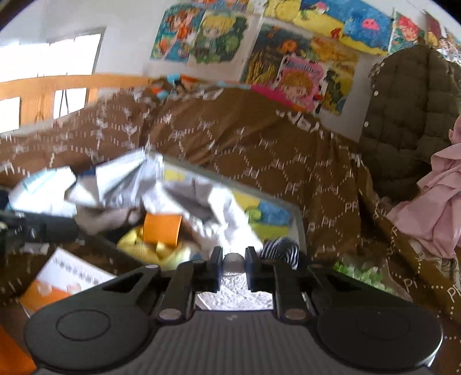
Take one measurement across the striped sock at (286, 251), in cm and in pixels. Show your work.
Real span: about 5.2 cm
Edges: (263, 244), (299, 256)
Span in pixels = sqrt((299 - 263)^2 + (256 - 244)^2) = 38 px
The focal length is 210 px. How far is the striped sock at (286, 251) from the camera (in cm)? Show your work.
Depth = focal length * real span / span in pixels = 210 * 5.2 / 38 = 28.7 cm
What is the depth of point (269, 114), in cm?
58.9
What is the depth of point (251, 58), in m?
0.901
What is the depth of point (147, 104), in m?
0.649
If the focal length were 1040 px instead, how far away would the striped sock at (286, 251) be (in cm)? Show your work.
Depth = focal length * real span / span in pixels = 1040 * 5.2 / 38 = 142.3 cm
